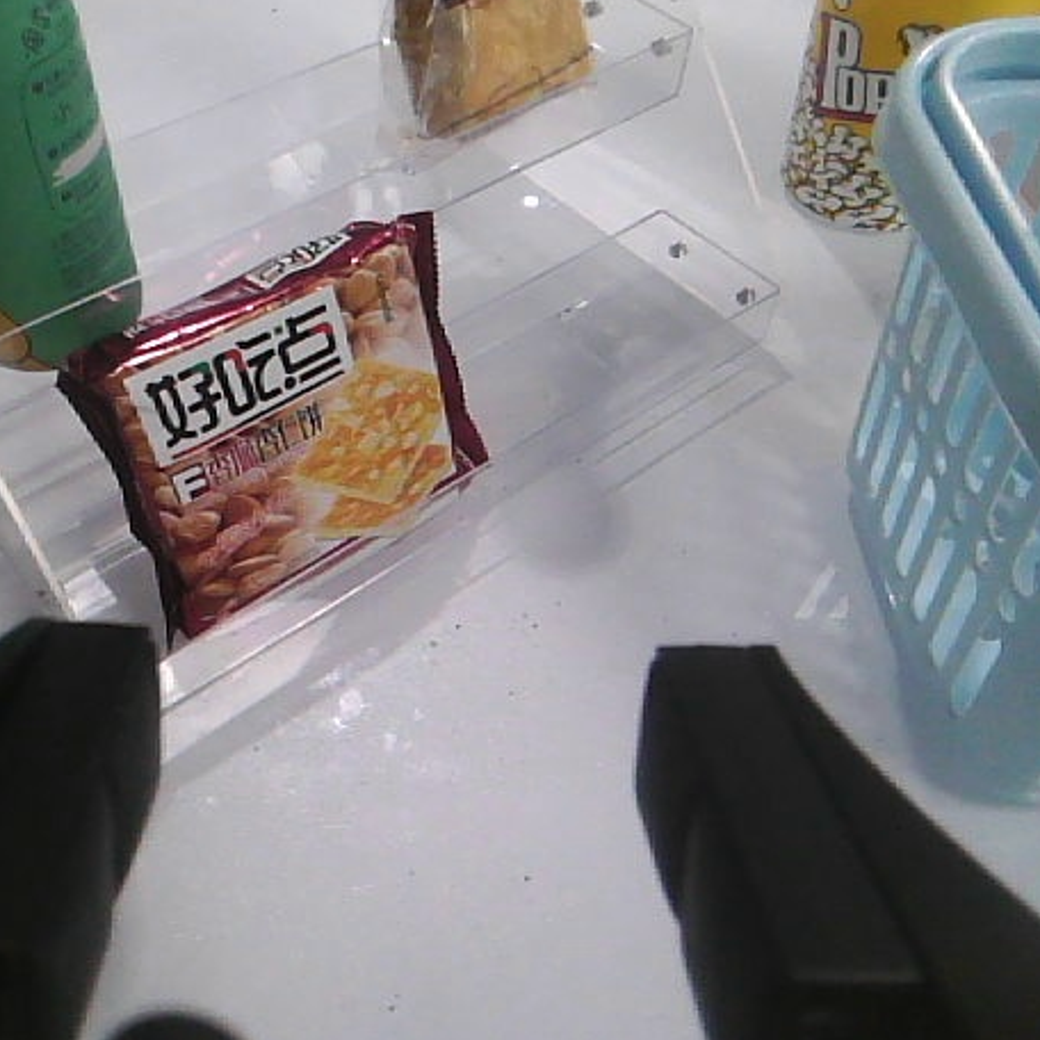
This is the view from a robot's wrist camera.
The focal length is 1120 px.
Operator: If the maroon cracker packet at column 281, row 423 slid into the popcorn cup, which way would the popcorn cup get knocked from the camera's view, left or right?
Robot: right
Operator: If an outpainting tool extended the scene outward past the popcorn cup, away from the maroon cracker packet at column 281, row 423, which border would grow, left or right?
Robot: right
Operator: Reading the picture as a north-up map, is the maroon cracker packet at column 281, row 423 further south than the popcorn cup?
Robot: yes
